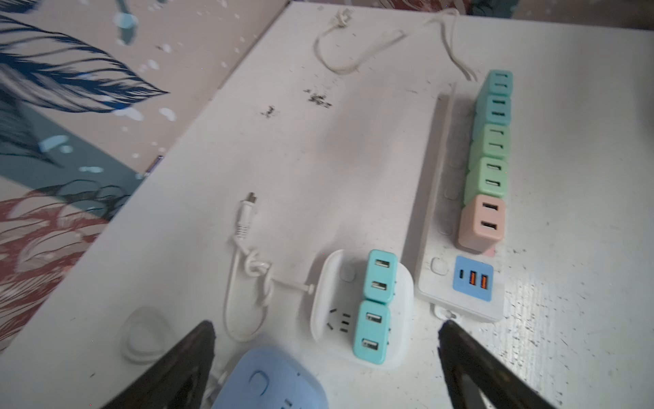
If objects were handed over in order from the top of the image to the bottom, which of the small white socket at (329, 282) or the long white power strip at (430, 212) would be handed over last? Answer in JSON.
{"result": "the small white socket"}
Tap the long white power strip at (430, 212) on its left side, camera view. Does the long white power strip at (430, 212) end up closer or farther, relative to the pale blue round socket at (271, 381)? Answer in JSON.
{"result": "farther"}
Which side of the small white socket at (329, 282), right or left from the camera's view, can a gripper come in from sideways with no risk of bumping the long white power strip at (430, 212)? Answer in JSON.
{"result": "left"}
